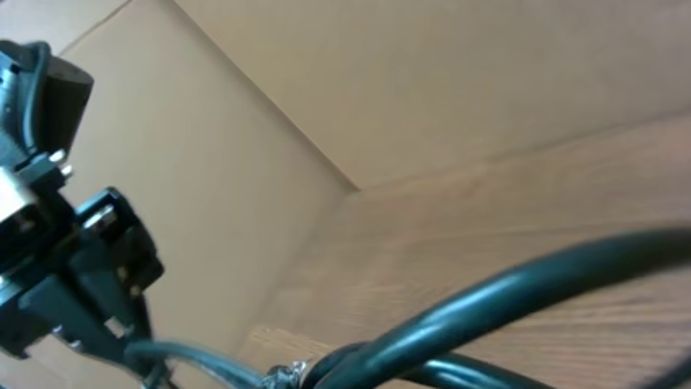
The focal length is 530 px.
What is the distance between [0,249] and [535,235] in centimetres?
56.2

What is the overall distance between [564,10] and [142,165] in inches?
34.71

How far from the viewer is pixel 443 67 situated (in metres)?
0.785

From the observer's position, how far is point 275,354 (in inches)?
37.44

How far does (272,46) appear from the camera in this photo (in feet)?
3.366

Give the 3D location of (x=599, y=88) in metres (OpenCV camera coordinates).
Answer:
(0.308, -0.128, 0.652)

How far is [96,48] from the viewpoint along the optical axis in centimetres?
111.0

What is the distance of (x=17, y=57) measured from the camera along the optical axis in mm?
294

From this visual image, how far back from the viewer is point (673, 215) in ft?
1.691

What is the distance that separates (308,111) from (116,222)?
84.3cm

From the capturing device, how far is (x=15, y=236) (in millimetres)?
248

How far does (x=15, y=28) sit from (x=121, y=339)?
3.449 ft

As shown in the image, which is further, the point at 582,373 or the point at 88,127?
the point at 88,127

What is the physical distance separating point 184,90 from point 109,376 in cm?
63.4

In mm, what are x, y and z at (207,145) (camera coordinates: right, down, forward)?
(-314, -110, 1191)

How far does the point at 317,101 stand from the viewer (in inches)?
42.05

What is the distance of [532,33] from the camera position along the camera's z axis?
2.132 ft

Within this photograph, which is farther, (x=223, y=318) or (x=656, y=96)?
(x=223, y=318)

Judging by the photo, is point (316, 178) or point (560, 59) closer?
point (560, 59)

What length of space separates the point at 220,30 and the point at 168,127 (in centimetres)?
24.2

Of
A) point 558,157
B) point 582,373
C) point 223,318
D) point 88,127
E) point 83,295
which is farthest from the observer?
point 223,318

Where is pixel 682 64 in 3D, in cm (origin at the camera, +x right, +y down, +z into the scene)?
(35.5, -13.7, 56.9)

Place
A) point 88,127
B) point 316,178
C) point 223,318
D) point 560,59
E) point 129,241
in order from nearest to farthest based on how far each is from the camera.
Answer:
point 129,241 → point 560,59 → point 88,127 → point 223,318 → point 316,178
